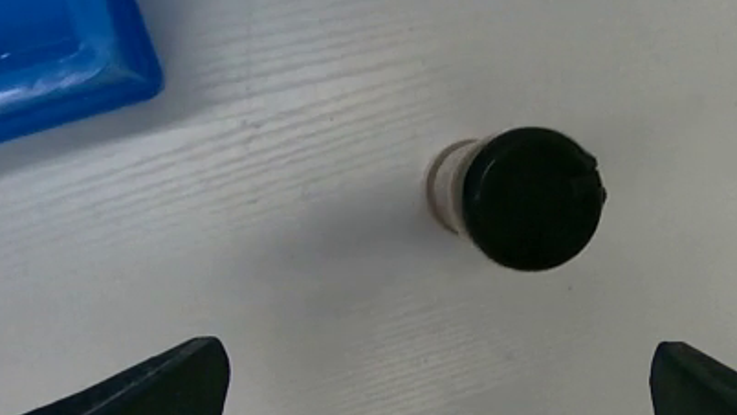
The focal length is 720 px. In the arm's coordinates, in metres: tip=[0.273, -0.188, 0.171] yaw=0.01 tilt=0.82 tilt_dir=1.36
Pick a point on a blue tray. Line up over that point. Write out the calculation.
Blue tray: at (15, 22)
Where the gripper would land: (371, 282)
Error right in the image ≈ -0.128 m
Error up in the image ≈ 0.097 m
Image right, in the arm's axes = (cos(yaw), sin(yaw)) = (cos(0.01), sin(0.01)) = (1.000, 0.010)
Image up, in the arm's axes = (-sin(yaw), cos(yaw)) = (-0.010, 1.000)
Move = error right × image right + error up × image up = -0.128 × (1.000, 0.010) + 0.097 × (-0.010, 1.000) = (-0.129, 0.096) m
Target = tip + move = (0.273, -0.188) + (-0.129, 0.096) = (0.144, -0.092) m
Length of the move = √((-0.129)² + 0.096²) = 0.161 m
Lined up to begin with (within 0.02 m)? 0.161 ≥ 0.02, so no
